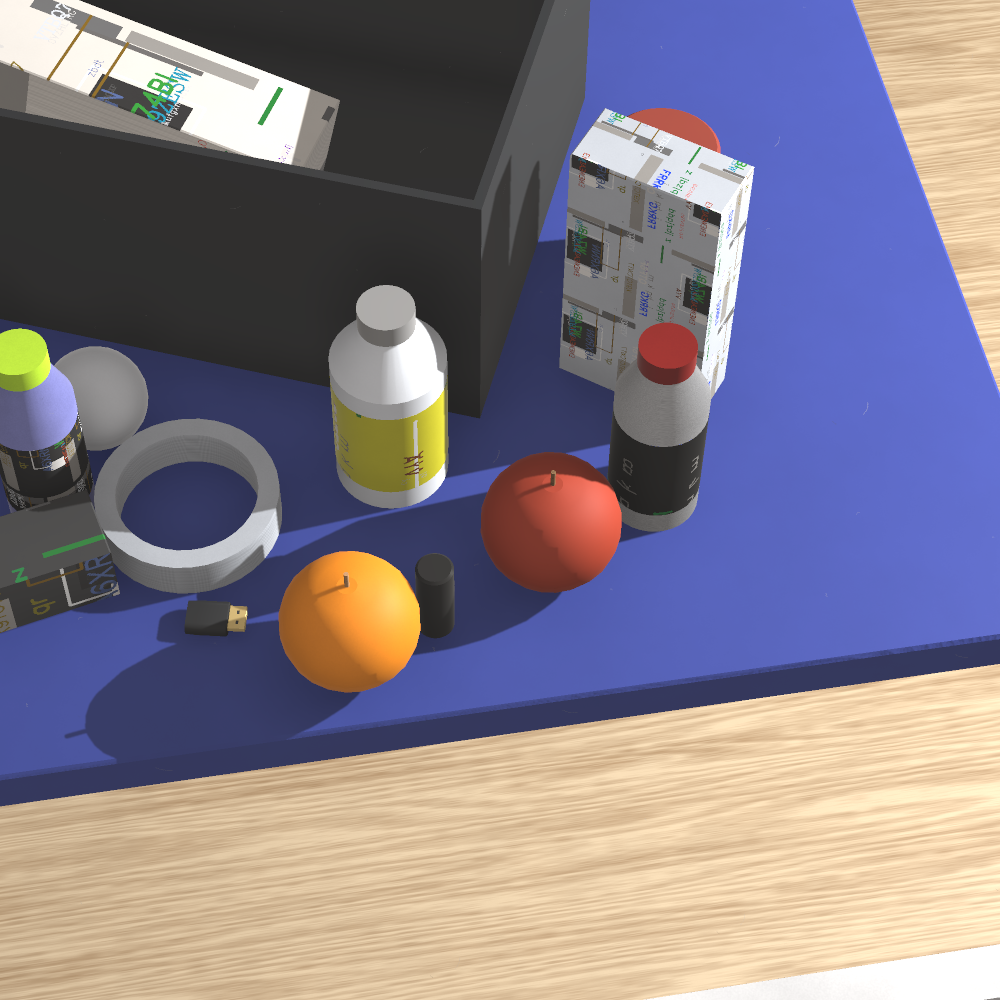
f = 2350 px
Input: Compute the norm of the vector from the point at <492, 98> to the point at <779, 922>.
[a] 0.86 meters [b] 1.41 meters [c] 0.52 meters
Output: [a] 0.86 meters
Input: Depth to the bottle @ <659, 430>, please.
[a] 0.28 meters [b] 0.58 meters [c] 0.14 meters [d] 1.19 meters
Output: [d] 1.19 meters
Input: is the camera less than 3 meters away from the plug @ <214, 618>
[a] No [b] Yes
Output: [b] Yes
